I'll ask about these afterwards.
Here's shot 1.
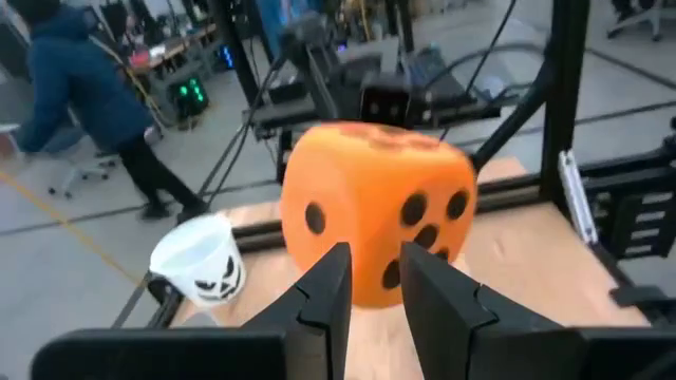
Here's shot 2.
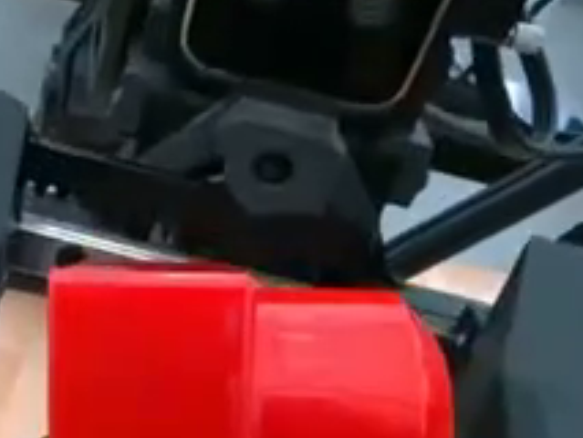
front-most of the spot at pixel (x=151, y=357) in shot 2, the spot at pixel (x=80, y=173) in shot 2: the spot at pixel (x=151, y=357) in shot 2
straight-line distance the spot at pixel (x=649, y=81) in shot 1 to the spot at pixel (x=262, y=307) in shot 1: 3.3 meters
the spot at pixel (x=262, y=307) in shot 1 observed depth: 0.6 meters
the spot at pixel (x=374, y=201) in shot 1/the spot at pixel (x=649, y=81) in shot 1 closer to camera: the spot at pixel (x=374, y=201) in shot 1
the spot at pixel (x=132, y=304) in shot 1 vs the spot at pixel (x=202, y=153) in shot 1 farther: the spot at pixel (x=202, y=153) in shot 1
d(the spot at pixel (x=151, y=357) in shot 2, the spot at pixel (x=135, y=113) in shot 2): 0.1 meters
